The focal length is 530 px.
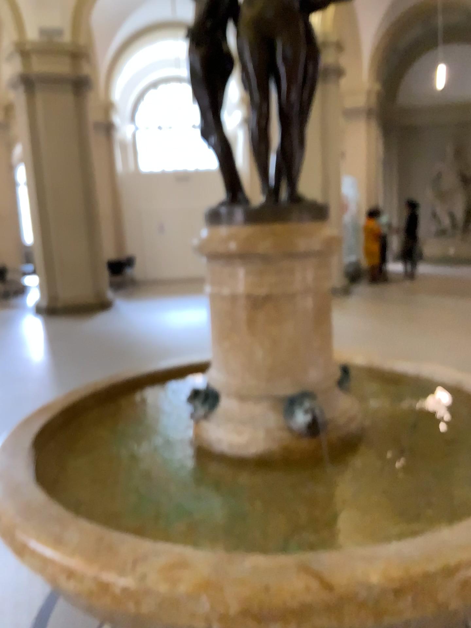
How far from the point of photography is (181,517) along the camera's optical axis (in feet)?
5.24

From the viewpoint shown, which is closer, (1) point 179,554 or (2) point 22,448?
(1) point 179,554

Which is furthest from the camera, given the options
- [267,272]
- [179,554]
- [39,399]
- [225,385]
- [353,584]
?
[39,399]

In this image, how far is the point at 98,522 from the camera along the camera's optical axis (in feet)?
4.60

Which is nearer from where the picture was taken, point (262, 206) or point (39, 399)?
point (262, 206)

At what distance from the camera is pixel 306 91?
1.88 m

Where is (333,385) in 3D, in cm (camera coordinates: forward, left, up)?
(199, -36, -27)

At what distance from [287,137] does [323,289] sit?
1.73 feet

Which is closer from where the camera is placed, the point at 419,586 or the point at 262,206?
the point at 419,586

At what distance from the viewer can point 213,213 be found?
1810mm

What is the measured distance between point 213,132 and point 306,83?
0.37m

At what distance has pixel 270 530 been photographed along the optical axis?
58.4 inches

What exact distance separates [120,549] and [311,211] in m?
1.15

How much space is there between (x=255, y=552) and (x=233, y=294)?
781mm

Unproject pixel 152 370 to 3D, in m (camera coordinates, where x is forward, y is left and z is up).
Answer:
(2.74, 0.43, -0.30)

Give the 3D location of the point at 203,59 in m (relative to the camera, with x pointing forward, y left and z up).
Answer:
(1.75, 0.11, 0.83)

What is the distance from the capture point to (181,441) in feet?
6.69

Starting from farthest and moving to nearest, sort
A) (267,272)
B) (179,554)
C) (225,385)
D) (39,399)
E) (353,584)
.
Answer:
(39,399), (225,385), (267,272), (179,554), (353,584)

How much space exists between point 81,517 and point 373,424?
1100 mm

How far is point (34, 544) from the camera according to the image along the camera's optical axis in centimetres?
128

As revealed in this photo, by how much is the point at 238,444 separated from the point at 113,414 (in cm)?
80

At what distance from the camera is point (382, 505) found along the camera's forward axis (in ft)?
5.11

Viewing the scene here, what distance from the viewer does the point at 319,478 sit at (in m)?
1.73
